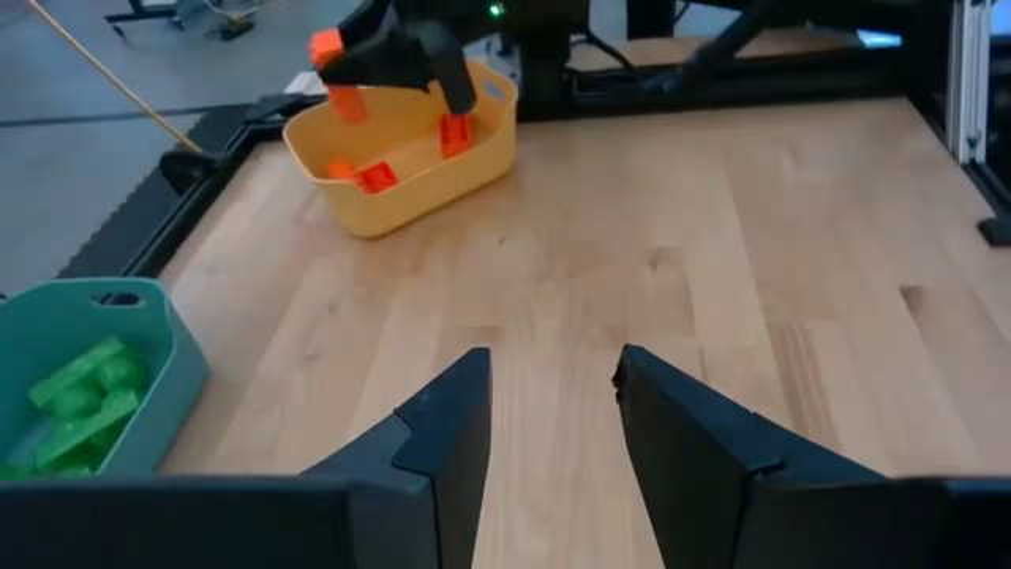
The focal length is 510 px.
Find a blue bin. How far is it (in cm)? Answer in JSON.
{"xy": [57, 318], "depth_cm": 38.1}
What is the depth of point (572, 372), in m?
0.352
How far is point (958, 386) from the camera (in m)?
0.305
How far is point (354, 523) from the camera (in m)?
0.039
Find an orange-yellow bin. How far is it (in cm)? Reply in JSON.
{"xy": [395, 139], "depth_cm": 55.2}
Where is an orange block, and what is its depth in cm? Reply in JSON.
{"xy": [458, 131], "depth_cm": 53.5}
